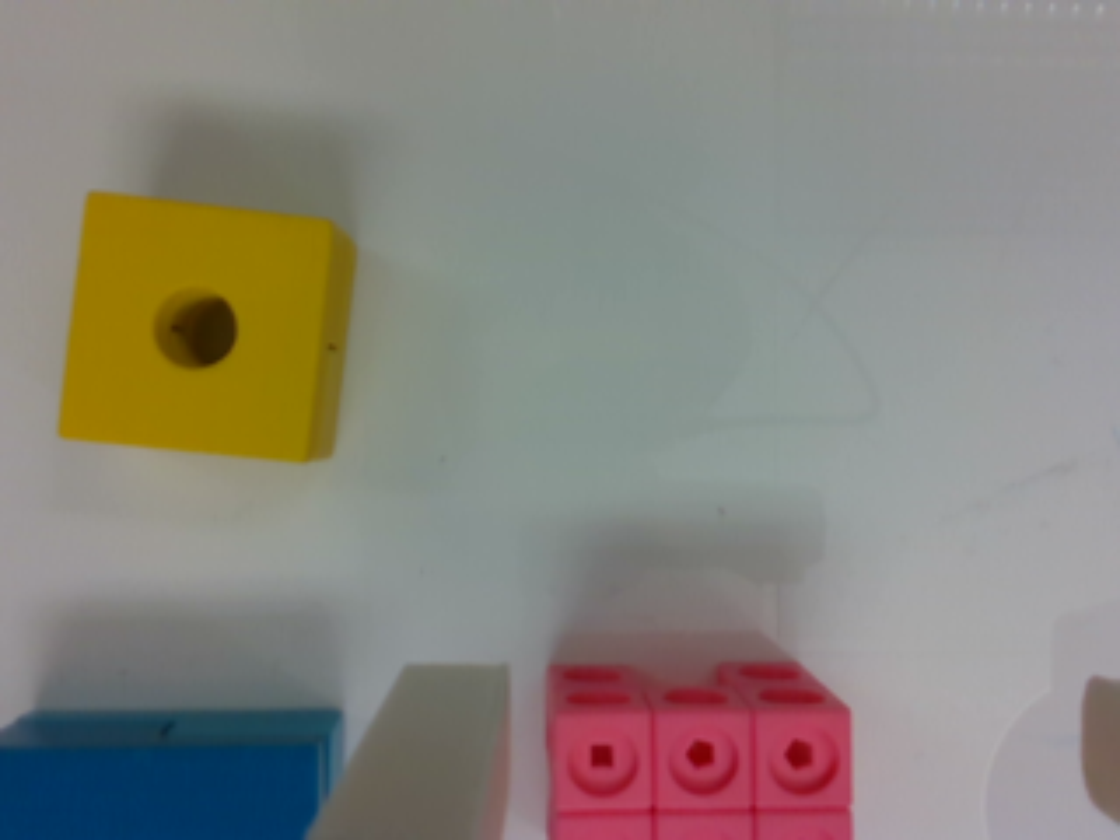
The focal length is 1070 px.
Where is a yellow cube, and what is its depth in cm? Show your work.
Pixel: (211, 309)
Endpoints: (195, 449), (222, 209)
Apparent size = sqrt((222 - 195)^2 + (449 - 209)^2) = 242 px
Actual size: about 4.7 cm
Distance = focal length * actual size / apparent size = 1070 * 4.7 / 242 = 20.8 cm
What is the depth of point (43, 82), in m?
0.238
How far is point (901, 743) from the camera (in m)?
0.241
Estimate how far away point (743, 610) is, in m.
0.240
